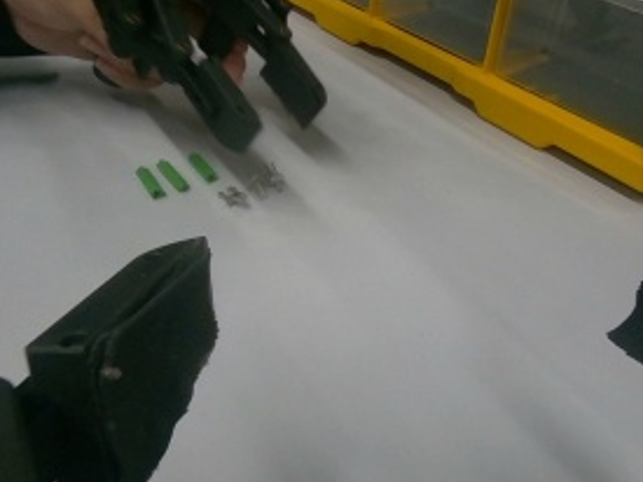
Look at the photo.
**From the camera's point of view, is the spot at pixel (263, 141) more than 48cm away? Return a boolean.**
False

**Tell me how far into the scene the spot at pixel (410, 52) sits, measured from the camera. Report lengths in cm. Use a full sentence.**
From the lens, the spot at pixel (410, 52) is about 36.9cm away.

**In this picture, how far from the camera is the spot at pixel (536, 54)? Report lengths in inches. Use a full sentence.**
The spot at pixel (536, 54) is at a depth of 11.5in.

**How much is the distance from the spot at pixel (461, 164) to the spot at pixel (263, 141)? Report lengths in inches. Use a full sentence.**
Taking depth into account, the spot at pixel (461, 164) and the spot at pixel (263, 141) are 4.7in apart.

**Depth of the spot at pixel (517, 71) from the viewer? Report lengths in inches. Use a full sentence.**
The depth of the spot at pixel (517, 71) is 12.0in.

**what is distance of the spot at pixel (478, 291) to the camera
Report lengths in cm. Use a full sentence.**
The z-distance from the camera to the spot at pixel (478, 291) is 21.8cm.

